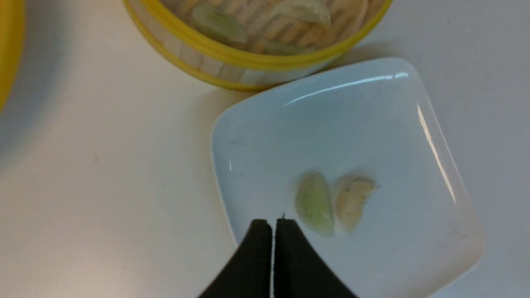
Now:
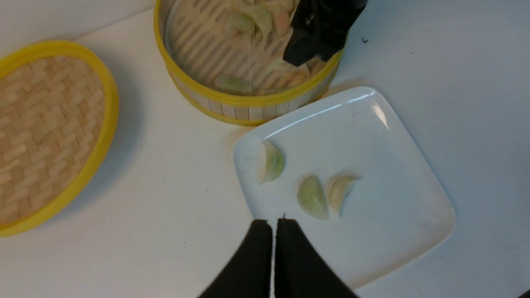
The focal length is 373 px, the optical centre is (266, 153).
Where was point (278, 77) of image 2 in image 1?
[286, 25]
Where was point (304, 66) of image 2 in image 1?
[326, 16]
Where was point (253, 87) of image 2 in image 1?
[249, 36]
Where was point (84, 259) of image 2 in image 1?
out of view
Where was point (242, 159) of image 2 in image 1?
[224, 143]
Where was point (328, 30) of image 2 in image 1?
moved
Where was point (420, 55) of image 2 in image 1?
[461, 23]
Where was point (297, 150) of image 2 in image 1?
[300, 136]
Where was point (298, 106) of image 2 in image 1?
[308, 73]
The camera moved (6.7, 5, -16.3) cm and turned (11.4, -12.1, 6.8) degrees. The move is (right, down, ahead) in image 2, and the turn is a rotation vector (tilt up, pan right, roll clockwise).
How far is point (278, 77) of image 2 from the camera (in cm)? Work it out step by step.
Same point in image 1: (286, 25)
Lens distortion: small
With the camera's turn undone = (286, 25) rotated by (-11.4, 12.1, -6.8) degrees = (353, 95)
Parallax in x = 353 − 278 = 75 px
Pixels from centre = 353 − 266 = 87 px
Depth = (focal length × move right − pixels from centre × move ahead) / parallax = (373 × 6.7 − 87 × (-16.3)) / 75 = (2499.1 − (-1418.1)) / 75 = 3917.2 / 75 = 52.2 cm
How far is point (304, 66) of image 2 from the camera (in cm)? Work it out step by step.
Same point in image 1: (326, 16)
Lens distortion: small
With the camera's turn undone = (326, 16) rotated by (-11.4, 12.1, -6.8) degrees = (393, 80)
Parallax in x = 393 − 304 = 89 px
Pixels from centre = 393 − 266 = 127 px
Depth = (focal length × move right − pixels from centre × move ahead) / parallax = (373 × 6.7 − 127 × (-16.3)) / 89 = (2499.1 − (-2070.1)) / 89 = 4569.2 / 89 = 51.3 cm
